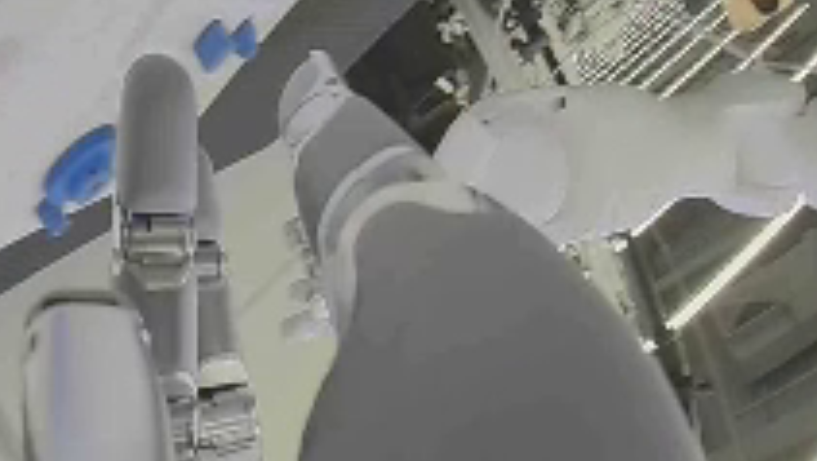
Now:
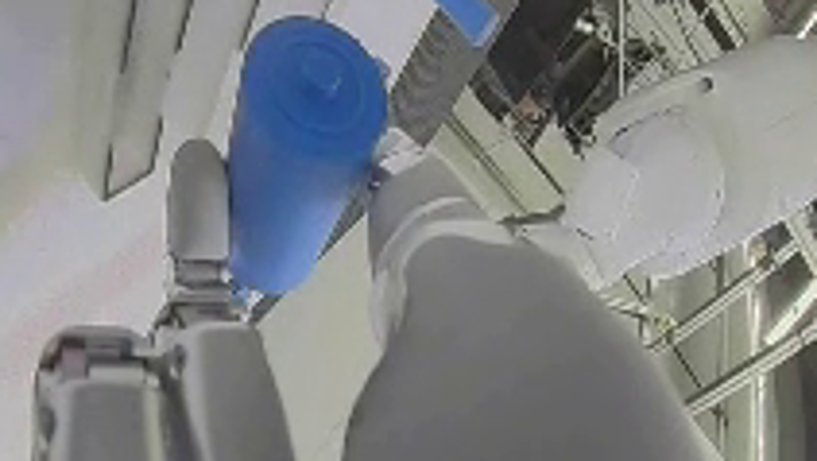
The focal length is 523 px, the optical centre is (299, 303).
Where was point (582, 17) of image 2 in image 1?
[445, 77]
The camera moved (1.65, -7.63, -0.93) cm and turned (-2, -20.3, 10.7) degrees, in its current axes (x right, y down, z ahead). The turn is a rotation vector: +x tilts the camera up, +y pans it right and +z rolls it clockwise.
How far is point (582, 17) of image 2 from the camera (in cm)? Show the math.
In image 1: (445, 77)
Lens distortion: too large to triangulate
Depth ≈ 151.1 cm
